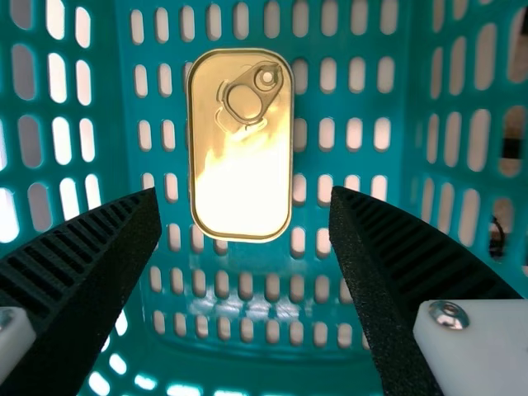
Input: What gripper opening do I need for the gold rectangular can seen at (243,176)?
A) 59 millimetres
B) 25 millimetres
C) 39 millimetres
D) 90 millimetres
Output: A)
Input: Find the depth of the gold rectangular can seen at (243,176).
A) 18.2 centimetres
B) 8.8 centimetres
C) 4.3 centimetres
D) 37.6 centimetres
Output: A)
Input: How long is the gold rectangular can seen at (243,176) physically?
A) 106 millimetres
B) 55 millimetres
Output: A)
